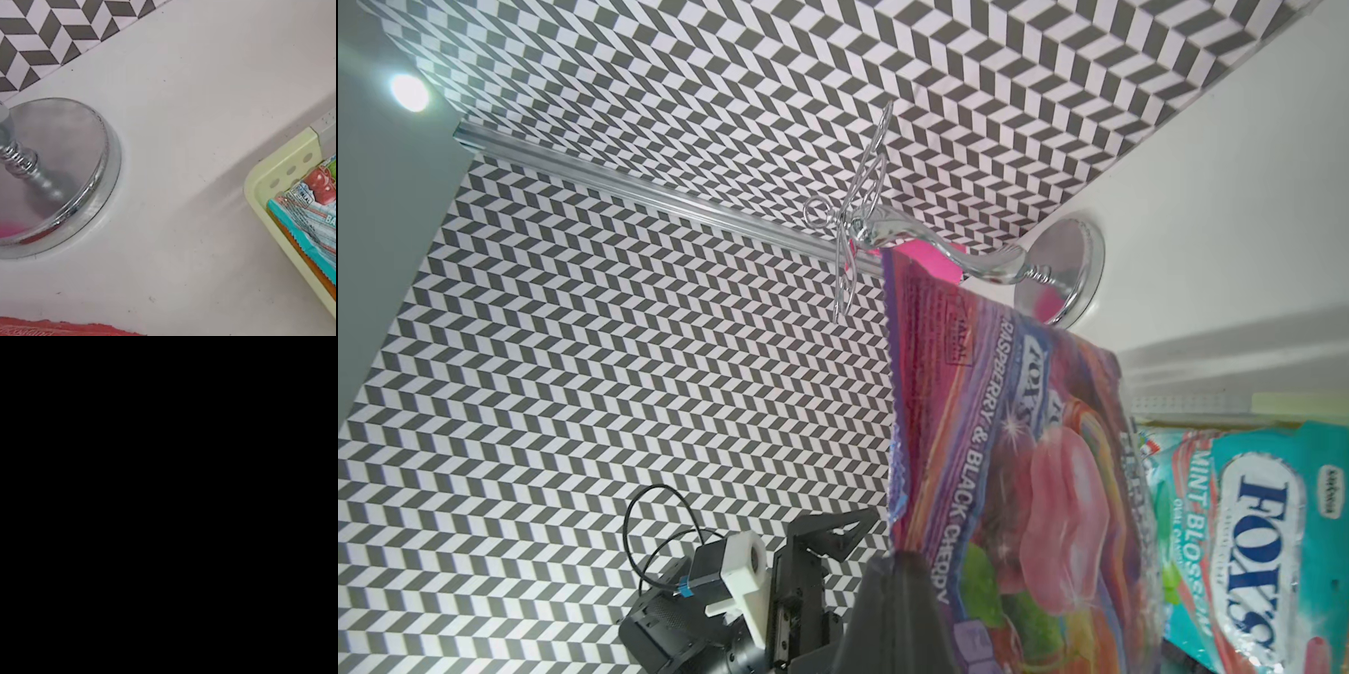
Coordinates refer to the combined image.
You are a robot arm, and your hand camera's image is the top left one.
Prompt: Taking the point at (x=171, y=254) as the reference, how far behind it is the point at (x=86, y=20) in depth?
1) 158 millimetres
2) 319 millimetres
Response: 1

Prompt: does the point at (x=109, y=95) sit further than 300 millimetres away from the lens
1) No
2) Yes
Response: 2

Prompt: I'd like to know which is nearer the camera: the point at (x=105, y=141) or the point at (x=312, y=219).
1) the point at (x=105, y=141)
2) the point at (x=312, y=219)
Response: 2

